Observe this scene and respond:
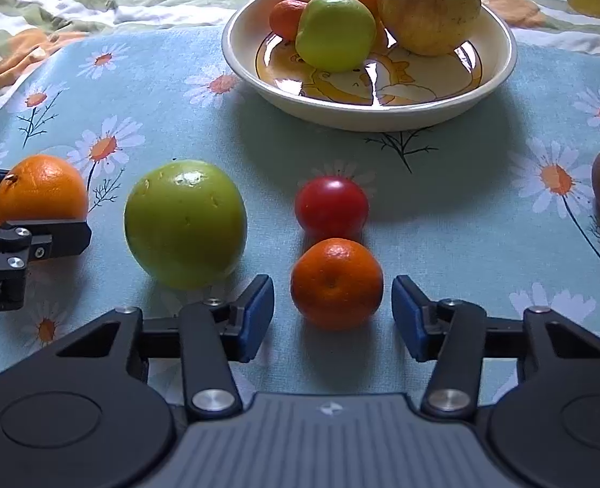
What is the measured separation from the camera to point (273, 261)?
0.615 ft

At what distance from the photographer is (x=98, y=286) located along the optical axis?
18.8 centimetres

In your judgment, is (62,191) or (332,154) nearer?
(62,191)

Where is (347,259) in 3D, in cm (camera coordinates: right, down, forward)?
(1.7, 0.6, 14.8)

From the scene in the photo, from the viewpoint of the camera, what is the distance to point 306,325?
17.0cm

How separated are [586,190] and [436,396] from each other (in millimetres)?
198

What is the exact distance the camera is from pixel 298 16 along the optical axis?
246 millimetres

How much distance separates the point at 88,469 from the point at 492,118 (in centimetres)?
25.9

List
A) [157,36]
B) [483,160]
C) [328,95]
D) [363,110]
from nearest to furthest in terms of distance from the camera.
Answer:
[363,110] < [483,160] < [328,95] < [157,36]

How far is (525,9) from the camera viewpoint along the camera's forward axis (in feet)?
1.990

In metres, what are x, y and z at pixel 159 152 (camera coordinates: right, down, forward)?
(-0.088, -0.054, 0.234)

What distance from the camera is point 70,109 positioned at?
0.273 m

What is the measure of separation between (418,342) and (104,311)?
0.495 ft

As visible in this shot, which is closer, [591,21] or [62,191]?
[62,191]

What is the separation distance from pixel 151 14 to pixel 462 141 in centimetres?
80.5

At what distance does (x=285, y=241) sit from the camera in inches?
7.58

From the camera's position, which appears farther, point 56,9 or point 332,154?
point 56,9

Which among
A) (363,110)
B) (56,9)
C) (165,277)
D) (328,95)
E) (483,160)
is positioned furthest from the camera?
(56,9)

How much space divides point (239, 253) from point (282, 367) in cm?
5.1

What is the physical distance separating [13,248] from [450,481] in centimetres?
16.3

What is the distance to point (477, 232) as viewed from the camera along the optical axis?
0.183 meters

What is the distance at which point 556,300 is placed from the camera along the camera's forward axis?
0.523ft

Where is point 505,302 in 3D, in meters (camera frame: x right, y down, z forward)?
(0.092, 0.029, 0.163)
